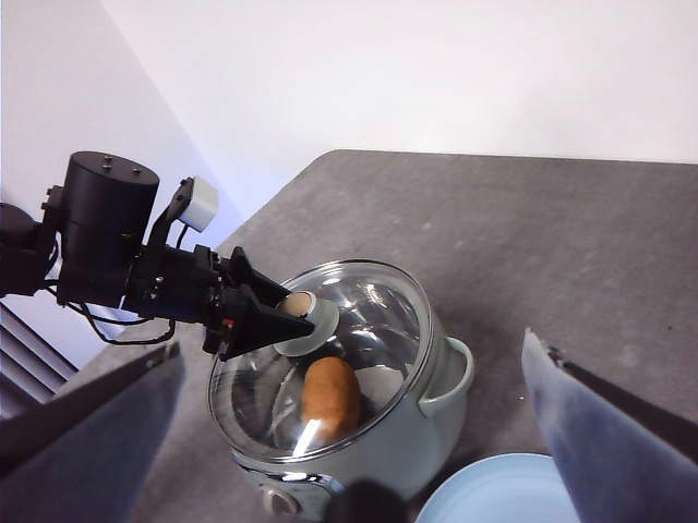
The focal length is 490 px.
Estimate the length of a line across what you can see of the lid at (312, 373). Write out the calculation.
Physical span ≈ 23.3 cm
Edge pixels: (241, 454), (403, 272)
Span in pixels = √((403 − 241)² + (454 − 272)²) = 244 px
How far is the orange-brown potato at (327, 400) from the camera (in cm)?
49.0
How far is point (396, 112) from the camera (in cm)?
96.8
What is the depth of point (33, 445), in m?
0.08
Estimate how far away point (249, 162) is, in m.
1.49
